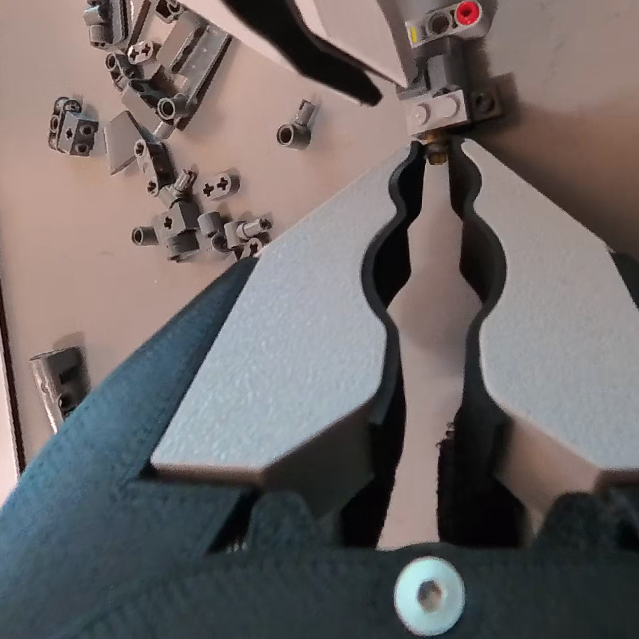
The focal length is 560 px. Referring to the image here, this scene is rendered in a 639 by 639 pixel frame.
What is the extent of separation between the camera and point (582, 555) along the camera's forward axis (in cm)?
5.3

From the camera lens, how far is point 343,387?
7.6cm

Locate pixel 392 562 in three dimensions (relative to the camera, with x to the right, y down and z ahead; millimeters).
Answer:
(8, 21, 57)

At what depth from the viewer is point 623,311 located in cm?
7.7

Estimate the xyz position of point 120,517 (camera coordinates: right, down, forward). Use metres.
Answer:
(-0.019, 0.019, 0.069)

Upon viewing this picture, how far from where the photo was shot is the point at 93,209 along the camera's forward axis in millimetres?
257

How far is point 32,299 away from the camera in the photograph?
29.5cm

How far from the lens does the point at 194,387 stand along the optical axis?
0.264 ft

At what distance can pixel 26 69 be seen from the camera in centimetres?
28.1

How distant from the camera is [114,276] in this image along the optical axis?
0.252 m

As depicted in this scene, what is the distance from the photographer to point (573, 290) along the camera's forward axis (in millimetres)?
82
